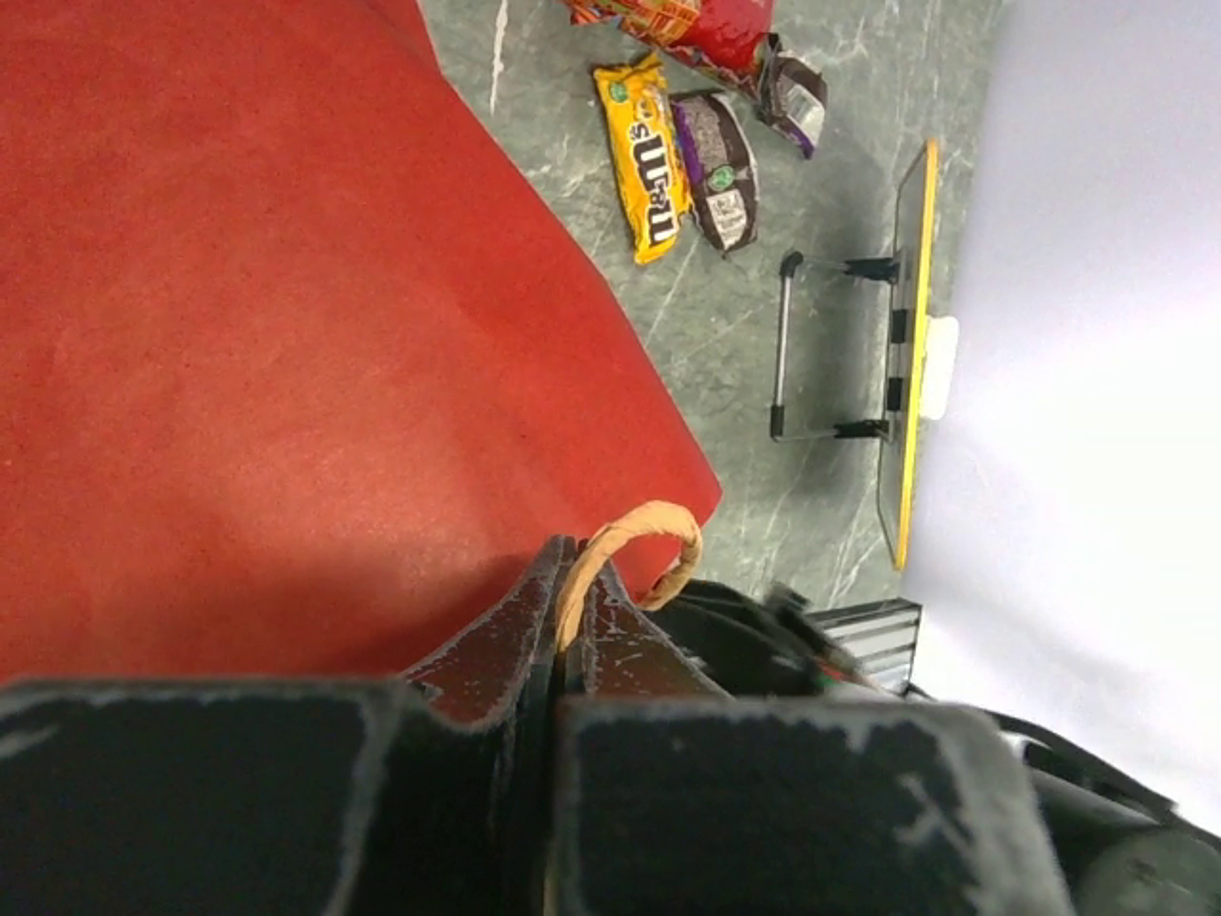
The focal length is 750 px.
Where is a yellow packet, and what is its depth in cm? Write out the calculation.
Position in the image: (655, 191)
Edge pixels: (626, 65), (668, 251)
Size in pixels = √((668 - 626)² + (251 - 65)²) = 191 px
Real size ≈ 11.5 cm
Depth = focal length × real size / size in pixels = 750 × 11.5 / 191 = 45.2 cm
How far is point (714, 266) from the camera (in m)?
0.557
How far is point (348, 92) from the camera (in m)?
0.213
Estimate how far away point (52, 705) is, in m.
0.033
